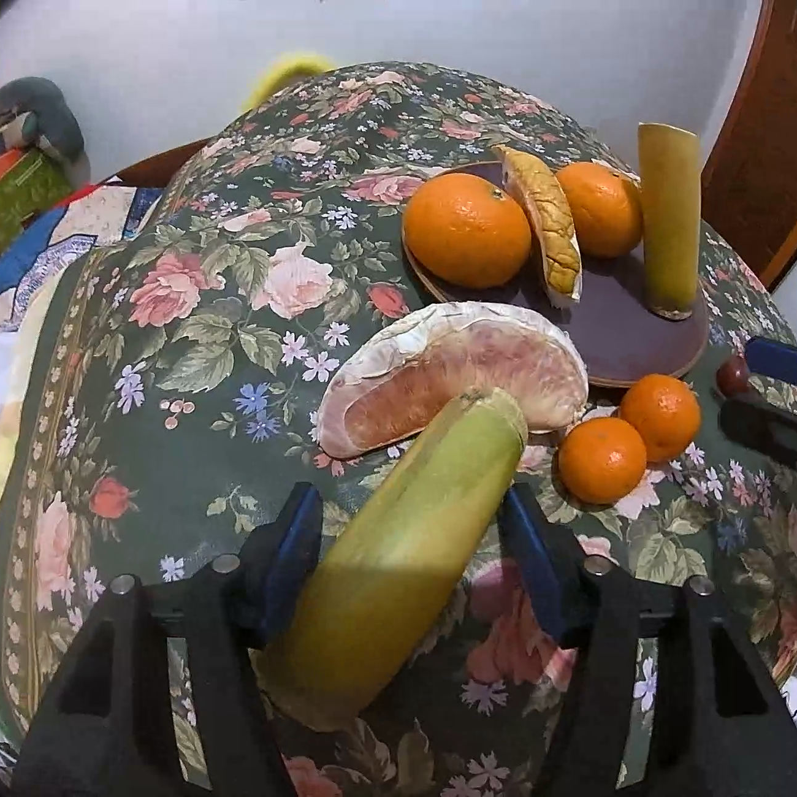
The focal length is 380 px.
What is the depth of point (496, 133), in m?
0.349
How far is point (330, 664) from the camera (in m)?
0.070
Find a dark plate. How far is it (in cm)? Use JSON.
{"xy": [627, 344], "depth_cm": 17.4}
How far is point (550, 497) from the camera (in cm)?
12.9
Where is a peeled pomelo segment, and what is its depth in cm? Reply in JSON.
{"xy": [455, 384], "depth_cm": 13.2}
